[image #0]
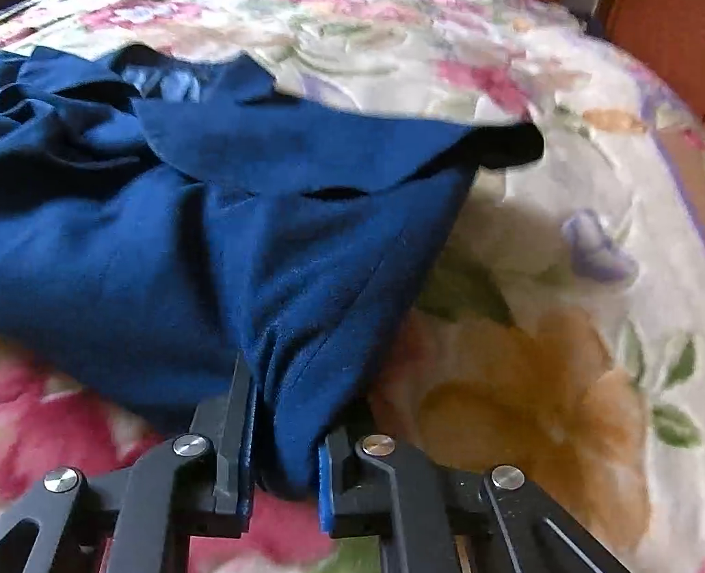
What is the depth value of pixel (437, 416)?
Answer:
Roughly 7.2 inches from the viewpoint.
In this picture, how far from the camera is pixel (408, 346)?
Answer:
7.9 inches from the camera.
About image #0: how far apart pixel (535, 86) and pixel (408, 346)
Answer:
Just about 19.5 inches.
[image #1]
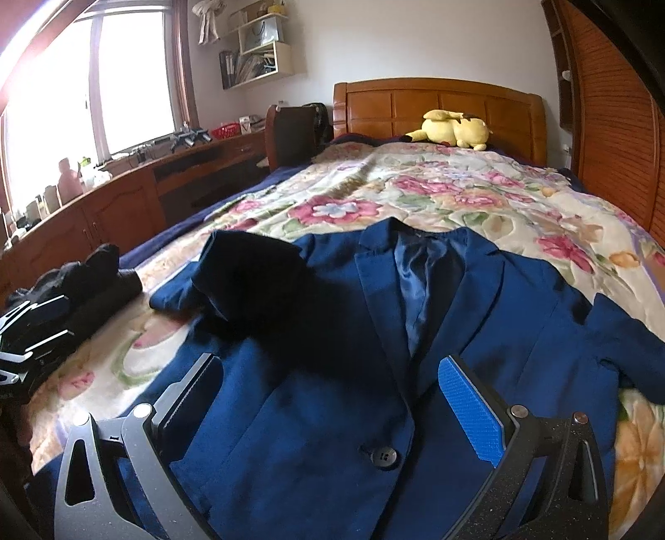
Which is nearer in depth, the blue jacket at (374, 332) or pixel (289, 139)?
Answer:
The blue jacket at (374, 332), I think.
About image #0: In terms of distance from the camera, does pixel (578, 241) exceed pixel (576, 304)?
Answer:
yes
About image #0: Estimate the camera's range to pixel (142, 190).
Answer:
6.8 inches from the camera.
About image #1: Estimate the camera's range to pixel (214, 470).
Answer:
Maybe 5.6 inches.
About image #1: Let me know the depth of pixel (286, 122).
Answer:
The depth is 41.2 inches.
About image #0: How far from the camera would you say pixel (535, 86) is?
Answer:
Looks like 20.2 inches.
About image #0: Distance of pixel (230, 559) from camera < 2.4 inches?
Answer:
no
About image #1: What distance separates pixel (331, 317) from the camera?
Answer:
It's about 11.0 inches away.
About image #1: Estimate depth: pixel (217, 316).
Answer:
It's roughly 10.9 inches from the lens.
